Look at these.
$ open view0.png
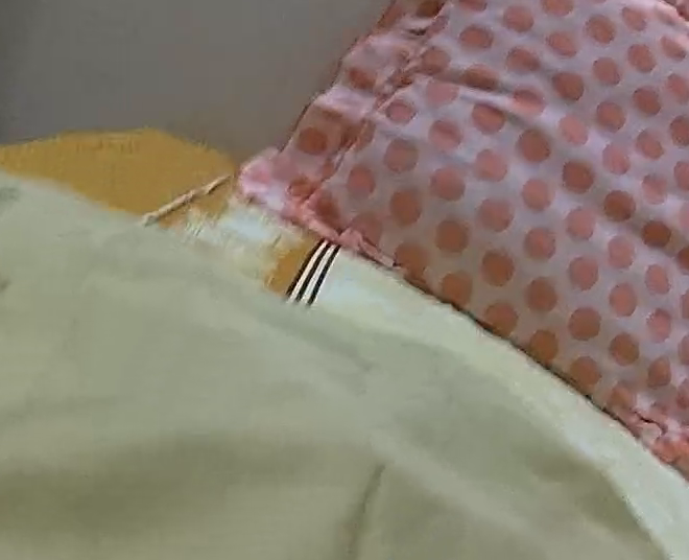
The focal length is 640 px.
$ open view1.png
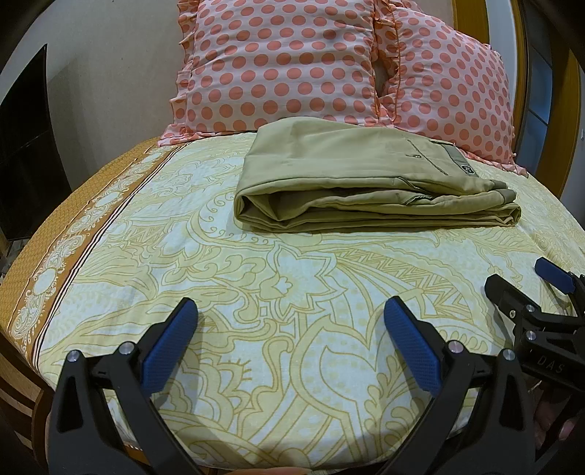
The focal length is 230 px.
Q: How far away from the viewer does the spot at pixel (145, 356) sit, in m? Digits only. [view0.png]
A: 0.183
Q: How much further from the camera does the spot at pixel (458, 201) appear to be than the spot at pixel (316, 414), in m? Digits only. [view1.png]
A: 0.082
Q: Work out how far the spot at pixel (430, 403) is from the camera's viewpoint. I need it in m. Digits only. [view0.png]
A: 0.263
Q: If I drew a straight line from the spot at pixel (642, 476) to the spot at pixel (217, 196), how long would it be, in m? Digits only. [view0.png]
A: 0.383
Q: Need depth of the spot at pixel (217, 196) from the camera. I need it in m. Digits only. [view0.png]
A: 0.480
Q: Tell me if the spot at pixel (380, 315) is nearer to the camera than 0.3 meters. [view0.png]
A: no
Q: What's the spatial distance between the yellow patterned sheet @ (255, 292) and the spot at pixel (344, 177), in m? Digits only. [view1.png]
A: 0.097
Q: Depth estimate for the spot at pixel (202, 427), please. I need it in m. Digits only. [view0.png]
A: 0.162
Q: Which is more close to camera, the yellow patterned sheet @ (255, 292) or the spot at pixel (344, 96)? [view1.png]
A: yellow patterned sheet @ (255, 292)
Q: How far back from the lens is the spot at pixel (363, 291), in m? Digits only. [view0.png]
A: 0.437
